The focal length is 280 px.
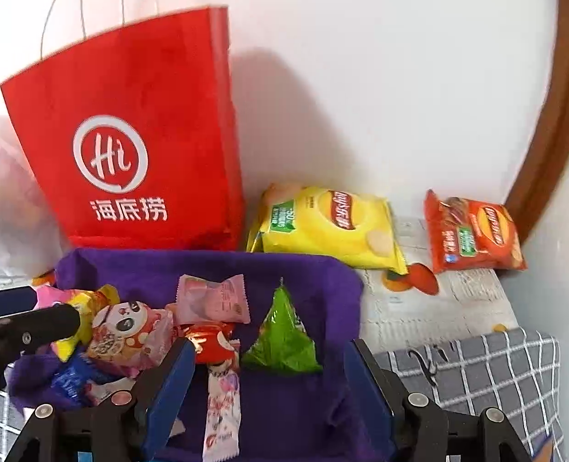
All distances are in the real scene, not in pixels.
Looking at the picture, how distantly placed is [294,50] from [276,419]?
36.9 centimetres

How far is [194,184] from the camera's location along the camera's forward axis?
0.791ft

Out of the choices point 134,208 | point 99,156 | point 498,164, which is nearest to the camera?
point 99,156

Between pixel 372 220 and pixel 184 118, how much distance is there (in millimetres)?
243

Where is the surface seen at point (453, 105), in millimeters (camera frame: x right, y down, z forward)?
(227, -178, 305)

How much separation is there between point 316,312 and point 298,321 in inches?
2.34

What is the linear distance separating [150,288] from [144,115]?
190mm

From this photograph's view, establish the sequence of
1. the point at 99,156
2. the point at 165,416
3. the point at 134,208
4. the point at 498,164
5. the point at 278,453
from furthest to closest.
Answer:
the point at 498,164 → the point at 134,208 → the point at 99,156 → the point at 278,453 → the point at 165,416

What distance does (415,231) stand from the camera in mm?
397

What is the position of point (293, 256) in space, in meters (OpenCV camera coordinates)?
(0.010, 0.026, 0.294)

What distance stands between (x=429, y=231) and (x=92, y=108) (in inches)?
16.69

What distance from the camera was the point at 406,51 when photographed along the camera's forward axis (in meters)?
0.266

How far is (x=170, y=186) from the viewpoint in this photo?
9.56 inches

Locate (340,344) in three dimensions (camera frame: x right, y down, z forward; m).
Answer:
(0.049, 0.097, 0.226)

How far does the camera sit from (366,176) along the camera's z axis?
38.0 centimetres

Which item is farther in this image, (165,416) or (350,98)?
(350,98)

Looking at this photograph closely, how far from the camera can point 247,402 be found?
20.6cm

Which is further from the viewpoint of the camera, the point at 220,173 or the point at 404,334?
the point at 404,334

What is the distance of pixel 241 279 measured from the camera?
286 mm

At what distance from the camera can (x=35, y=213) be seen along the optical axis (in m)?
0.257

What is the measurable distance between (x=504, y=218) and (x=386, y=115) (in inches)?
9.74

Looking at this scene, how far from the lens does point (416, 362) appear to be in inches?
9.14

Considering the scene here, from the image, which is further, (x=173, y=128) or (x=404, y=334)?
(x=404, y=334)
